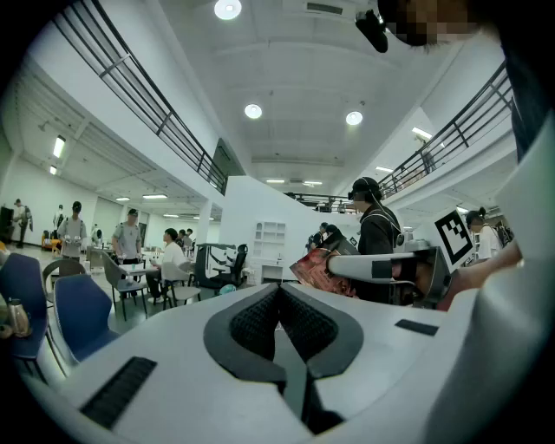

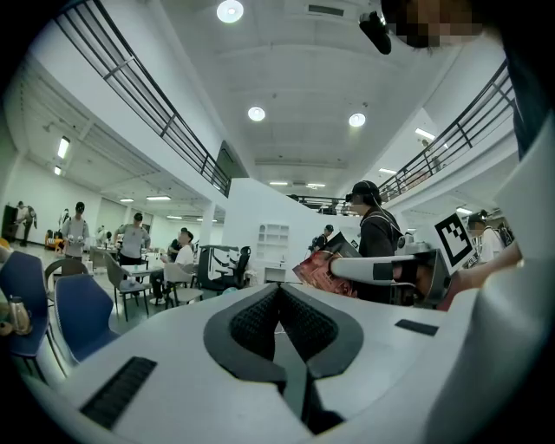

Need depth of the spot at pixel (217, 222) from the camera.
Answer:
7.55 m
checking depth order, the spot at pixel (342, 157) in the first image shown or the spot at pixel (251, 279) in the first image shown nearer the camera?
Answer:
the spot at pixel (251, 279) in the first image shown
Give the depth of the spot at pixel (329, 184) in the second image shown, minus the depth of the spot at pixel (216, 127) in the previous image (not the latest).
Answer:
5.01 m
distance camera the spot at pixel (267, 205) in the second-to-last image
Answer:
4.82 m
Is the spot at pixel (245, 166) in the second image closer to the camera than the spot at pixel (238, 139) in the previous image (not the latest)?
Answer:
no
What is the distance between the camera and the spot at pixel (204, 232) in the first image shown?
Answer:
3.74 m
